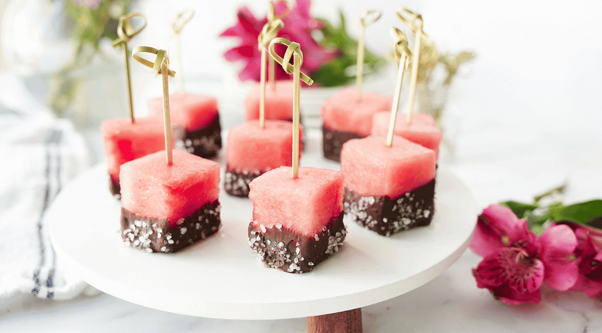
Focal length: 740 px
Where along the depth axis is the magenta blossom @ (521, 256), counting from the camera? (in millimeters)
391 mm

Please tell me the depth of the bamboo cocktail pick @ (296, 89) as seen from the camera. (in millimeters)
348 mm

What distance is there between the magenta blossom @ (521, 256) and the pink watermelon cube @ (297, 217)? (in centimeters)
13.0 cm

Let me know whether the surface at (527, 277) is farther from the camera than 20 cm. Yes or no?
yes

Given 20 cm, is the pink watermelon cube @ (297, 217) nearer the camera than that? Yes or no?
no

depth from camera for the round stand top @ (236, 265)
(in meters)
0.359 m

